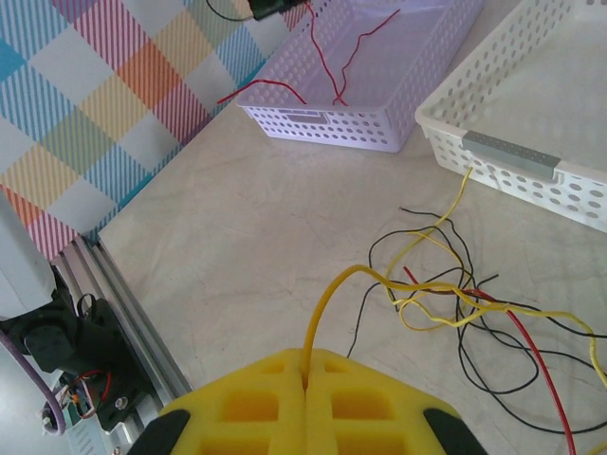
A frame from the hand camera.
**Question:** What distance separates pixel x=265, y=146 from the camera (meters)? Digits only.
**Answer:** 0.602

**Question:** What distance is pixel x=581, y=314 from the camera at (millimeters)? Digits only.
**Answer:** 289

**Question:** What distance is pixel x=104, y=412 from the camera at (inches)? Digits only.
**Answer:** 16.9

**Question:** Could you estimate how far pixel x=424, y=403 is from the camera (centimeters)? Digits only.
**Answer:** 6.5

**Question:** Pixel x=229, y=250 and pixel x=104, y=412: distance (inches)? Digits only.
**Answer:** 9.4

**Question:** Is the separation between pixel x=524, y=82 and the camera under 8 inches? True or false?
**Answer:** false

